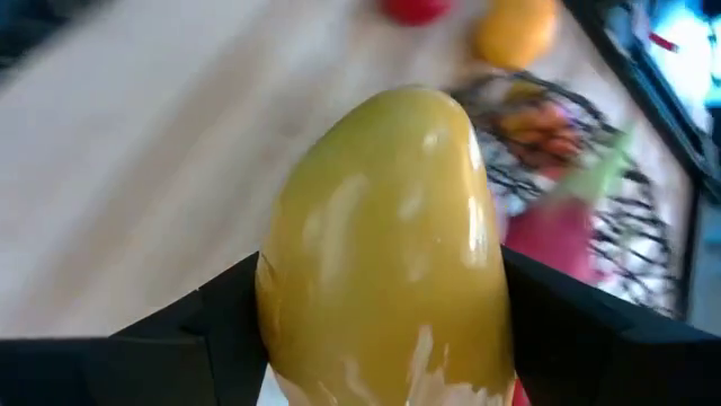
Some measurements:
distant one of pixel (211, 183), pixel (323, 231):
Pixel (211, 183)
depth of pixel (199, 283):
22.5 centimetres
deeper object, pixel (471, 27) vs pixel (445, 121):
Pixel (471, 27)
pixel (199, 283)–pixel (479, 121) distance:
27.0 centimetres
